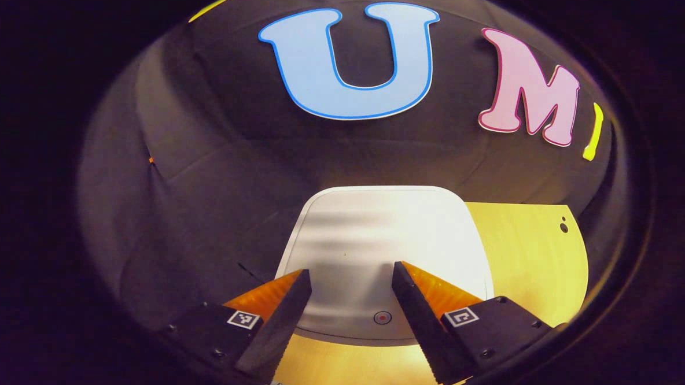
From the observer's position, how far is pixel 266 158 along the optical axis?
19.79 inches

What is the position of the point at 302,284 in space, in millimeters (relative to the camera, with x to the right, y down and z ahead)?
(-32, 83, 128)

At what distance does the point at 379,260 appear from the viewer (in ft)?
0.594

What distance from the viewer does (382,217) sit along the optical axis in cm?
22.5

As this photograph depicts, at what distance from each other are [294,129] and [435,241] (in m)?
0.387

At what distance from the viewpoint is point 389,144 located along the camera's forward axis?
39.6cm

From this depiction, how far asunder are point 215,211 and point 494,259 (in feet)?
2.952

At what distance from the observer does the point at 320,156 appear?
0.469 m

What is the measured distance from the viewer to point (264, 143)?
17.95 inches

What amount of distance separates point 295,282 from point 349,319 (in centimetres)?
7.4

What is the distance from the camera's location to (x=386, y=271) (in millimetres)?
170

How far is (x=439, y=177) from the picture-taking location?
0.451 metres

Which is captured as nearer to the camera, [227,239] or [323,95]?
[323,95]

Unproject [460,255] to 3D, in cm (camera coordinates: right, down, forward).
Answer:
(12.7, 7.8, 16.0)

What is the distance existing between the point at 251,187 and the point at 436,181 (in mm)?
599

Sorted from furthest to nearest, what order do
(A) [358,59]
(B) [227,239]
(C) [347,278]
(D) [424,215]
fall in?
(B) [227,239], (A) [358,59], (D) [424,215], (C) [347,278]

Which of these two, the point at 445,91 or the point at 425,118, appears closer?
the point at 445,91

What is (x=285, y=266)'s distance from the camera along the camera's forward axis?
0.193 m

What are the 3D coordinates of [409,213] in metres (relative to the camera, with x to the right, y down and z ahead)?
(0.084, 0.029, 0.221)

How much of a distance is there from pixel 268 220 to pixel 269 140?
1.330 ft

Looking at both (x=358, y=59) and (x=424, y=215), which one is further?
(x=358, y=59)

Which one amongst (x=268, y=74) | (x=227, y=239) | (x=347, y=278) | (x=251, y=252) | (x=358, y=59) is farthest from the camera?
(x=251, y=252)

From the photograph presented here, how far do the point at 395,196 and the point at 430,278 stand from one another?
0.487ft
